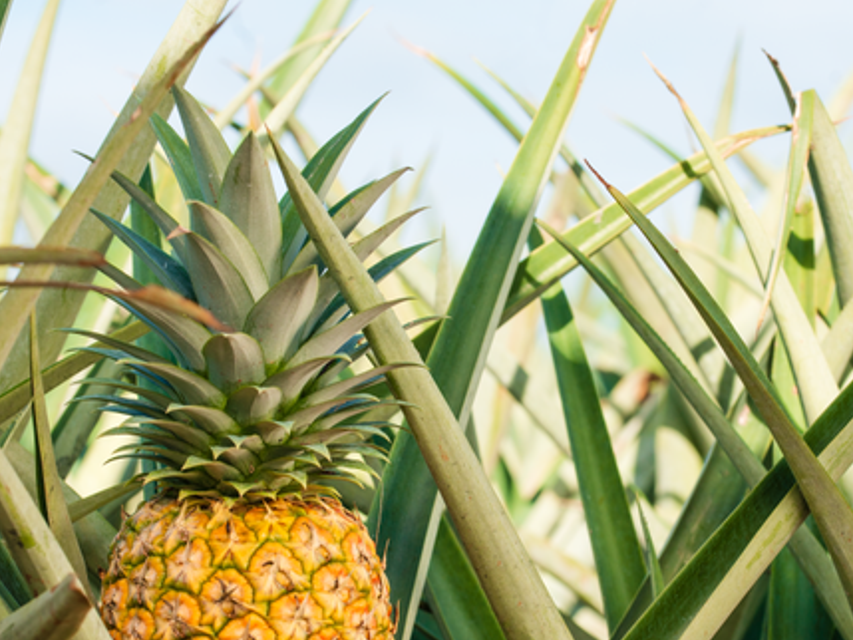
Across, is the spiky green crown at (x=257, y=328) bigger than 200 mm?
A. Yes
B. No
B
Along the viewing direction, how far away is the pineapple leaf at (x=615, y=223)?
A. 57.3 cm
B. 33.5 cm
A
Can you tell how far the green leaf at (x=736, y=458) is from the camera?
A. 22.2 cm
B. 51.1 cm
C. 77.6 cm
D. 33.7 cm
B
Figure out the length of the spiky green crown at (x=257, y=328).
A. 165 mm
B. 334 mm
A
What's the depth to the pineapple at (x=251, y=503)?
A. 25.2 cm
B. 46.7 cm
B
